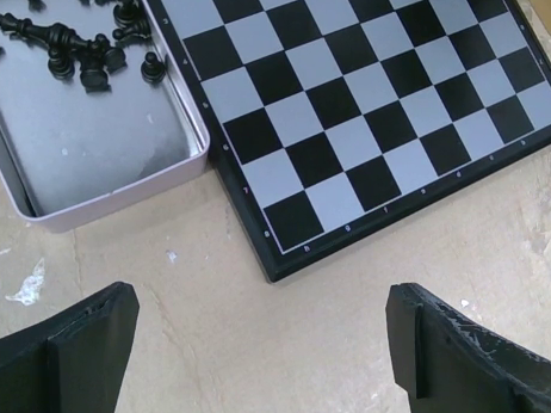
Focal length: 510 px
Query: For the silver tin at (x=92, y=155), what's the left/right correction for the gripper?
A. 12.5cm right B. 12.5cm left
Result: B
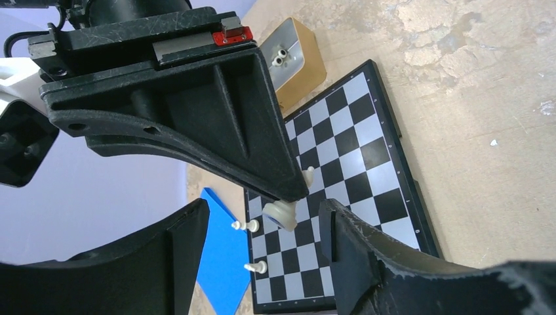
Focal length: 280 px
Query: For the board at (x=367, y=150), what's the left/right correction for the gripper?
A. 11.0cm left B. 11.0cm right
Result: B
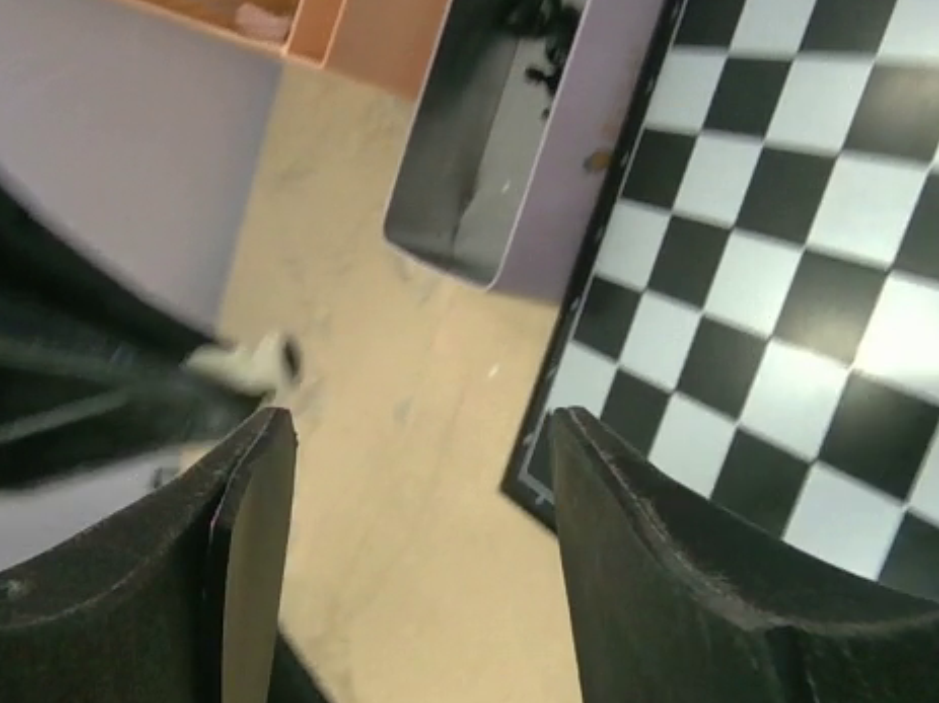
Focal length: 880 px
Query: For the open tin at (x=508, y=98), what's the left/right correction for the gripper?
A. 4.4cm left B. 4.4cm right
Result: B
